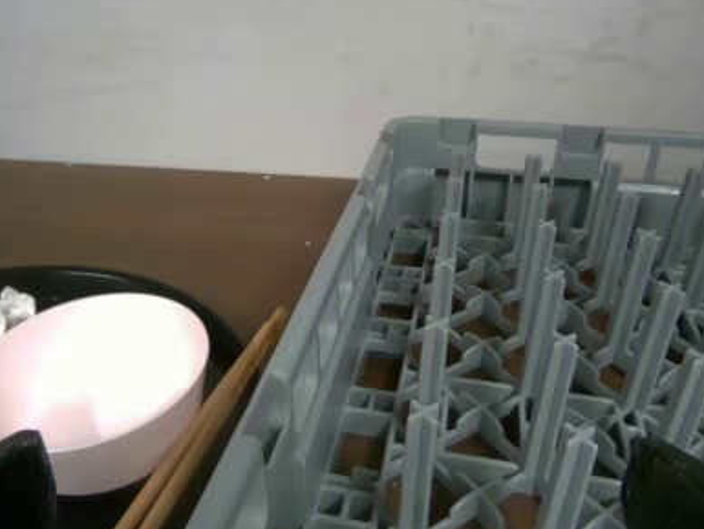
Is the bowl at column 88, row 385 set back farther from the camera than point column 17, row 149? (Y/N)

N.

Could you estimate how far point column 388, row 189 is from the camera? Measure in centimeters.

Around 44.1 centimeters.

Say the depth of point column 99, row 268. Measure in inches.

Around 17.2 inches.

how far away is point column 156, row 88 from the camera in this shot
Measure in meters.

Around 0.624 meters.

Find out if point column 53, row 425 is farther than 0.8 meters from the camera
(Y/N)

N.

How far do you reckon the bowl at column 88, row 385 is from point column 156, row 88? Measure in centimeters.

Around 38.7 centimeters.

